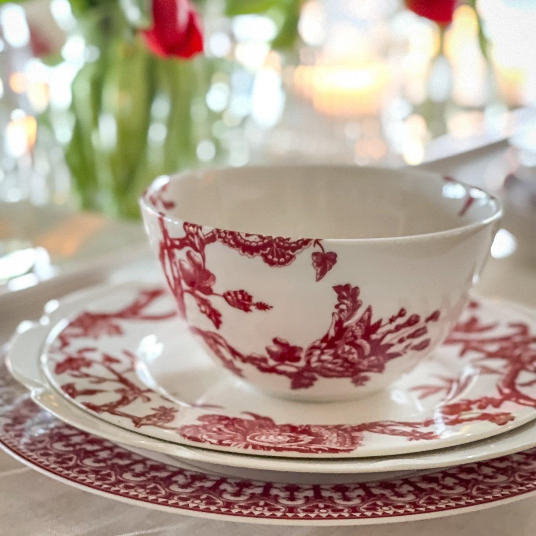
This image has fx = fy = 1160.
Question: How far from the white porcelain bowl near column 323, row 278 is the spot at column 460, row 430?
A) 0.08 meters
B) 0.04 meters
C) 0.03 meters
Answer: A)

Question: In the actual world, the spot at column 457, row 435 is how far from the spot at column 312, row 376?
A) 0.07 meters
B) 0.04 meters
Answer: A)

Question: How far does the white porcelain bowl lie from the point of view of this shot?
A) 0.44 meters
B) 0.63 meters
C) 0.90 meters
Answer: A)

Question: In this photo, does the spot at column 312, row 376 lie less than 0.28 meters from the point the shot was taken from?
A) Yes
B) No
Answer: B)

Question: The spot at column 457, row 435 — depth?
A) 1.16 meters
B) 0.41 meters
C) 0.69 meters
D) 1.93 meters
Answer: B)

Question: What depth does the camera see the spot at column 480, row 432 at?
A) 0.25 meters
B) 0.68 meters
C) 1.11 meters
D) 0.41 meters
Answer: D)

